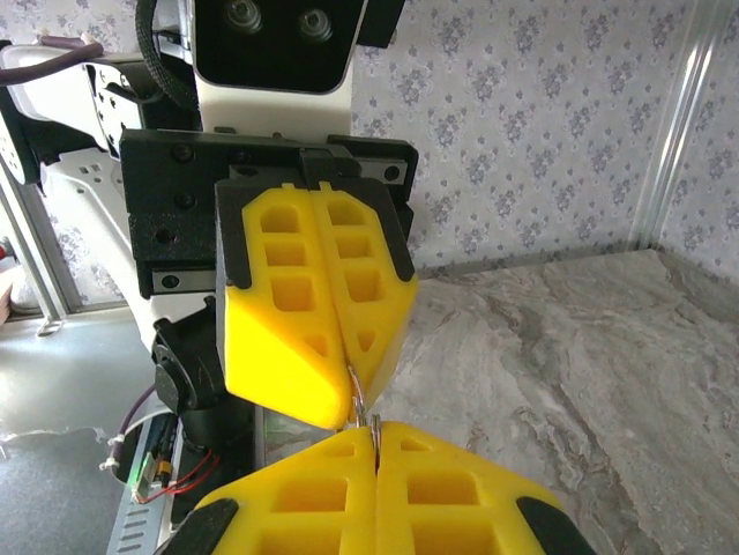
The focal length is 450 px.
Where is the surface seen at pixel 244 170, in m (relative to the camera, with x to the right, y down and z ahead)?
(-0.039, -0.033, 0.137)

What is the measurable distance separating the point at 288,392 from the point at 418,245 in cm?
68.4

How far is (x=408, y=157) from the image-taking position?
17.3 centimetres

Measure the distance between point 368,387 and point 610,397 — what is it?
0.491m

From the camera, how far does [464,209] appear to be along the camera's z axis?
76.6 centimetres

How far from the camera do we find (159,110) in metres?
0.232

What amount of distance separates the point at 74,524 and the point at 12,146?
0.331 metres

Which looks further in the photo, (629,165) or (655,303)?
(629,165)

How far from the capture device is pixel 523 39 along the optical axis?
65.3 centimetres

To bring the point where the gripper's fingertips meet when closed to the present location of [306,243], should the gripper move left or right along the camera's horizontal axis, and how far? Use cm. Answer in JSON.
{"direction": "left", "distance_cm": 1.8}

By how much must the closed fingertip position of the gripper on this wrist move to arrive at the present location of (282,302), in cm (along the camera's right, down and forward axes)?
(-2.3, -2.9, 1.9)

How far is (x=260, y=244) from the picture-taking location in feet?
0.374

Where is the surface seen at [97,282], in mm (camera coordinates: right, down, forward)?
(-418, 7, 683)

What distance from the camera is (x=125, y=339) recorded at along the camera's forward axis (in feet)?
2.011

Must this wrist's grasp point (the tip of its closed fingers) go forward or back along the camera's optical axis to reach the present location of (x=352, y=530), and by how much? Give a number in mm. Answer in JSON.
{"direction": "back", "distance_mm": 36}

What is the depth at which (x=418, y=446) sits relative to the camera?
81 mm

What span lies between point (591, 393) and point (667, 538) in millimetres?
165

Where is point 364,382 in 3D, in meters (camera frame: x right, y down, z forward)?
(-0.002, 0.024, 0.102)

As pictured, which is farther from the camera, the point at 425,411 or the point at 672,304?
the point at 672,304

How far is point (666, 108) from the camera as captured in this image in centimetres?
75.8

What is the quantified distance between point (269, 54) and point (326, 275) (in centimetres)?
6.4

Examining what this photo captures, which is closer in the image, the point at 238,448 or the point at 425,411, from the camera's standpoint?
the point at 238,448

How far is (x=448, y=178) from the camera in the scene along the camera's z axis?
2.396 feet

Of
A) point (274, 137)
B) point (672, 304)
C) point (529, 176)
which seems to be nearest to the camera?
point (274, 137)

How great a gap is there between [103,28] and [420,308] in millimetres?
543

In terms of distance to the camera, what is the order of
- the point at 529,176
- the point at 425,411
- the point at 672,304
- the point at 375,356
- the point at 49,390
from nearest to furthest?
the point at 375,356 < the point at 425,411 < the point at 49,390 < the point at 672,304 < the point at 529,176

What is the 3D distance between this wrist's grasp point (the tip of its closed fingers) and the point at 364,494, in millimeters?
28
